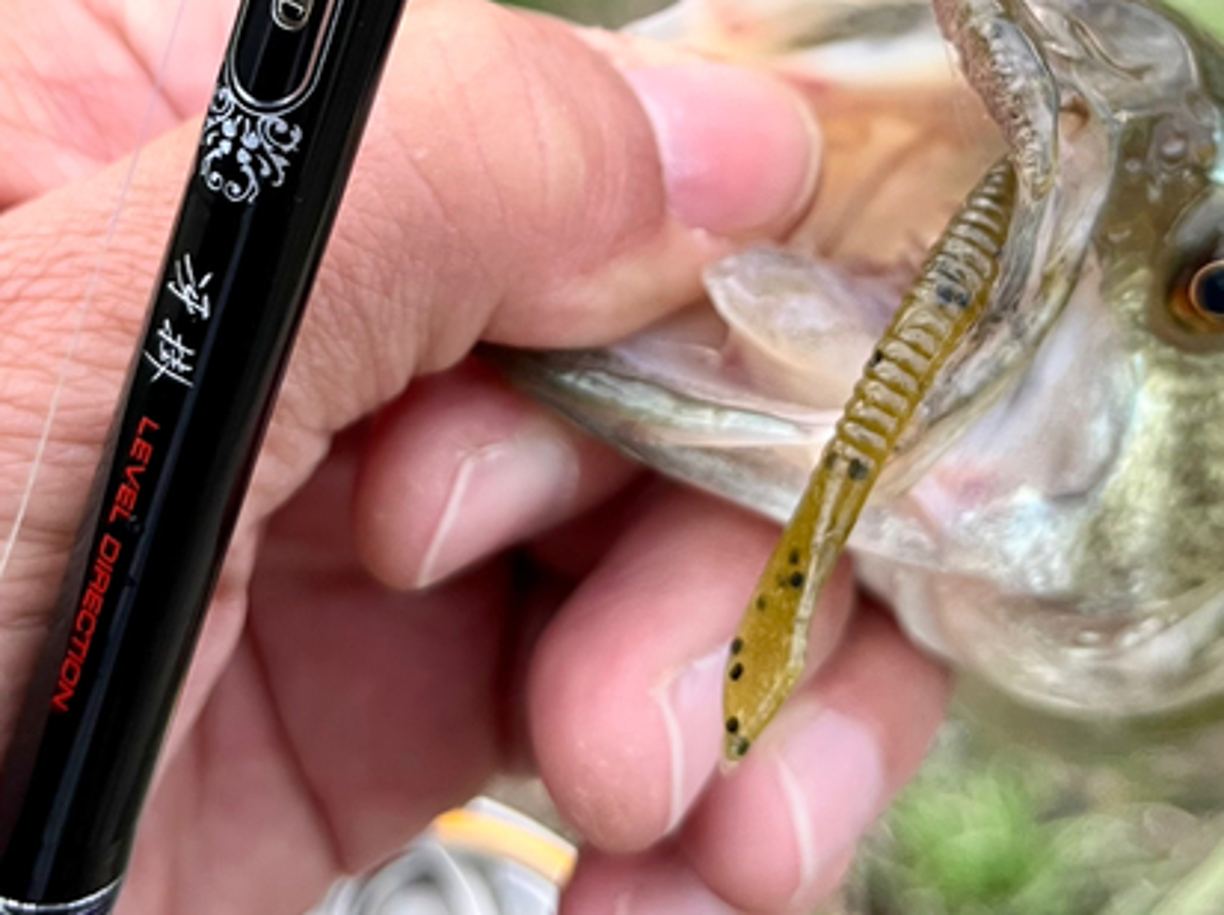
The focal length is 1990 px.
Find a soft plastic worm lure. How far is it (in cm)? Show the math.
Location: (860, 451)
Opposite edges: (730, 759), (1009, 167)
Size in the image = sqrt((1009 - 730)^2 + (759 - 167)^2) = 654 px
Actual size: about 5.6 cm
Depth = focal length * actual size / size in the image = 1990 * 5.6 / 654 = 17.0 cm
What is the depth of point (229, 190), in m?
0.171
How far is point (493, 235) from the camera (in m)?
0.197
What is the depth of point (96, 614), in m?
0.178
